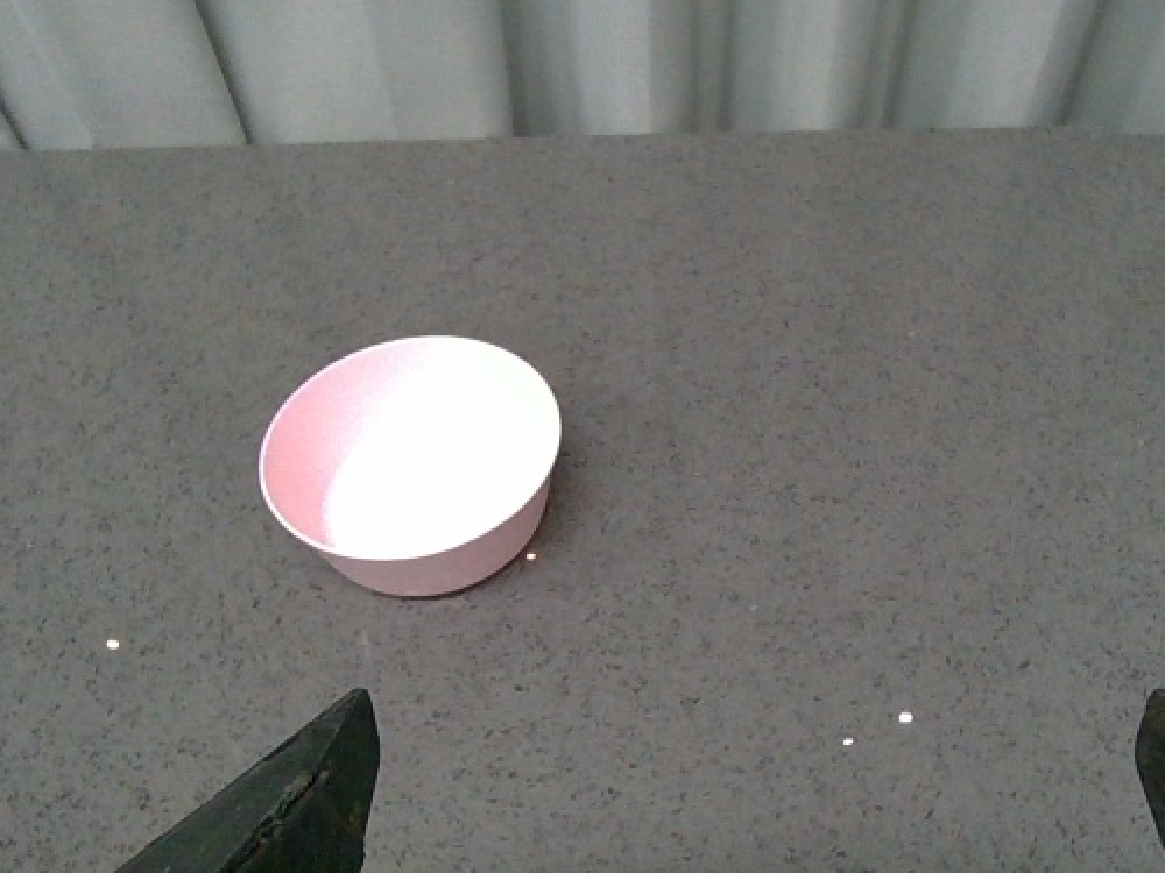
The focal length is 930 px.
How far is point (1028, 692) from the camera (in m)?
0.35
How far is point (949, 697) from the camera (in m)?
0.35
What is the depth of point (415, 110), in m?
0.60
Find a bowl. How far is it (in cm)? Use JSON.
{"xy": [411, 464], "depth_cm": 42.6}
